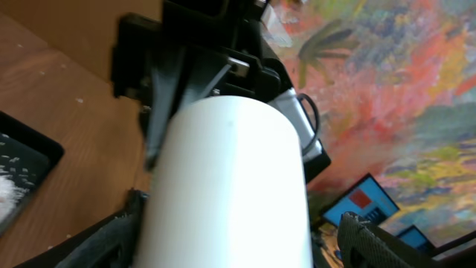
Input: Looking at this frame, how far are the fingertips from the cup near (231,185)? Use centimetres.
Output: About 2.4 cm.
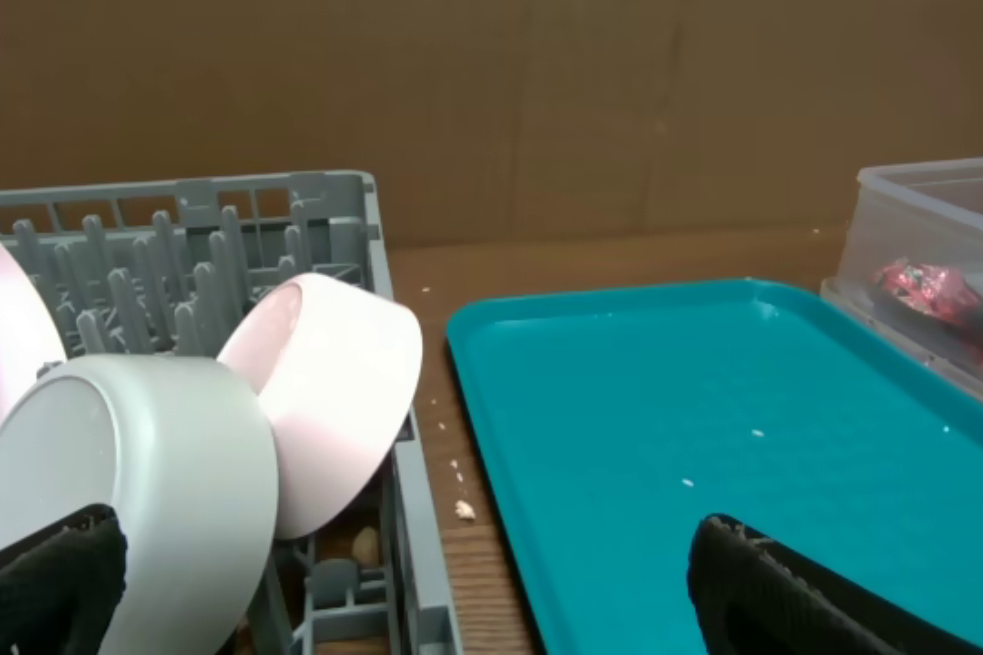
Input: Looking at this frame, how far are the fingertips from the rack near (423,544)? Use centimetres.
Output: About 8.0 cm.
